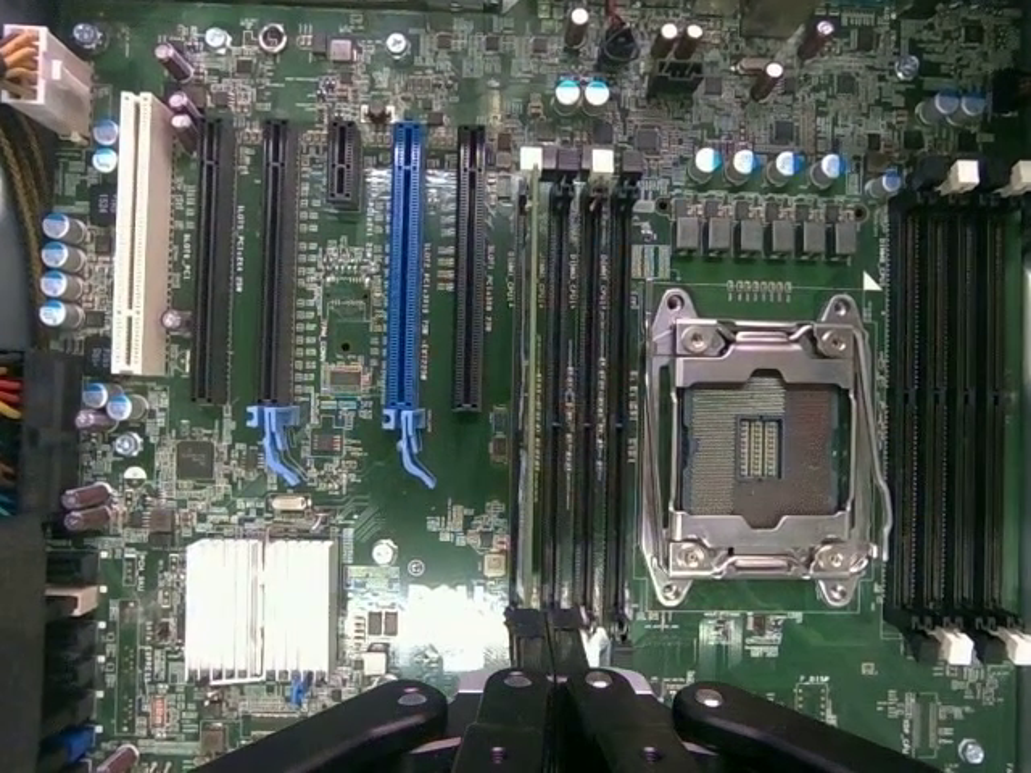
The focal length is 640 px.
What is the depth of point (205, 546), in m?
0.196
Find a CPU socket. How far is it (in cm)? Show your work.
Location: (764, 483)
Edge pixels: (765, 576), (767, 322)
Apparent size = √((767 − 765)² + (576 − 322)²) = 254 px
Physical size ≈ 8.3 cm
Distance = focal length × physical size ÷ apparent size = 640 × 8.3 ÷ 254 = 20.9 cm
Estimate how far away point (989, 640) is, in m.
0.194
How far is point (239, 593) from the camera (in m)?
0.195
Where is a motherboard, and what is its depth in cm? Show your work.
Location: (603, 310)
Edge pixels: (84, 386), (1018, 386)
Apparent size = 1018 − 84 = 934 px
Physical size ≈ 30.6 cm
Distance = focal length × physical size ÷ apparent size = 640 × 30.6 ÷ 934 = 21.0 cm
